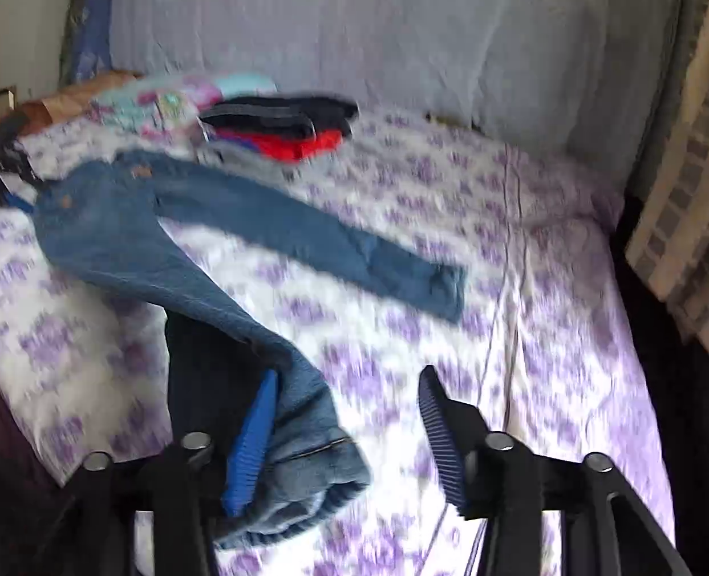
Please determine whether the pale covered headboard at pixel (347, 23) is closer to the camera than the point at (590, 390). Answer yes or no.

no

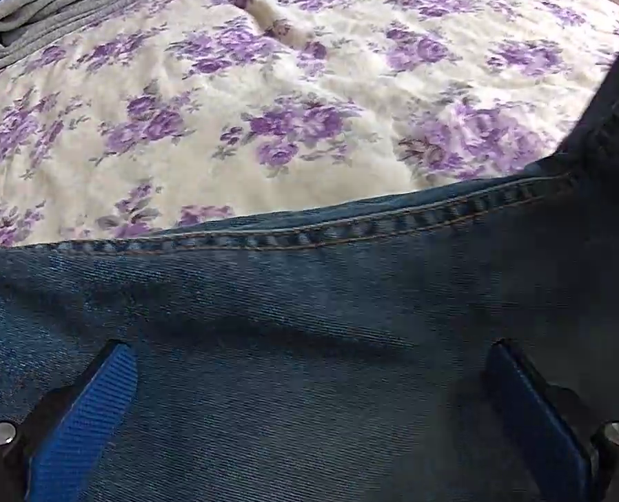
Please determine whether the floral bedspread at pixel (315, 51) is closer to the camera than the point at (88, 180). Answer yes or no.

no

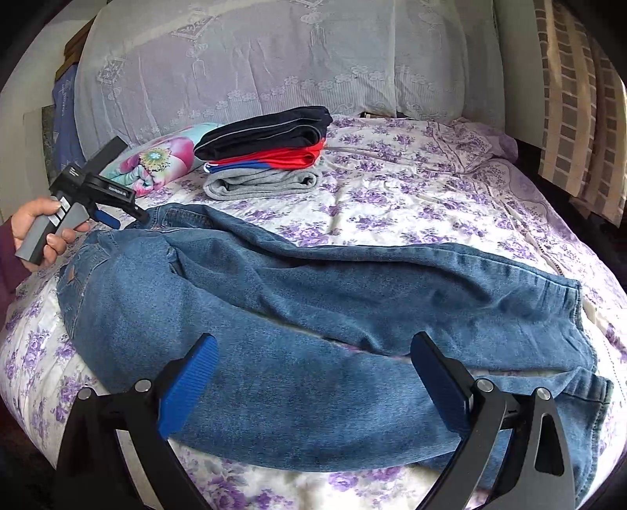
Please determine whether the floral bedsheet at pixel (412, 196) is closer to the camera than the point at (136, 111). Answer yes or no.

yes

